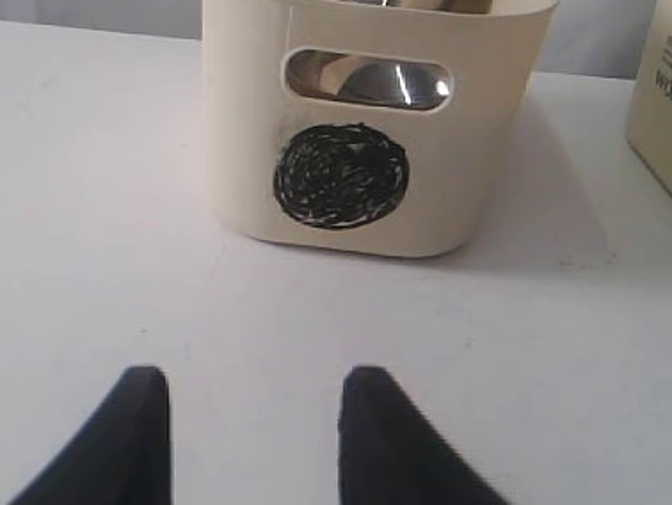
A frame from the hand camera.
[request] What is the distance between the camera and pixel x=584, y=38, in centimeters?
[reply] 77.1 centimeters.
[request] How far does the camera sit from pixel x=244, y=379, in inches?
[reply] 15.3 inches.
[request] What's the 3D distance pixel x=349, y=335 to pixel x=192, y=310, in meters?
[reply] 0.076 meters.
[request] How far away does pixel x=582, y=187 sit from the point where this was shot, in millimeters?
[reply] 580 millimeters.
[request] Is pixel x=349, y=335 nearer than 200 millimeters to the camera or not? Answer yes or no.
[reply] No.
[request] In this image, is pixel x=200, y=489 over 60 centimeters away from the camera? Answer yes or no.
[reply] No.
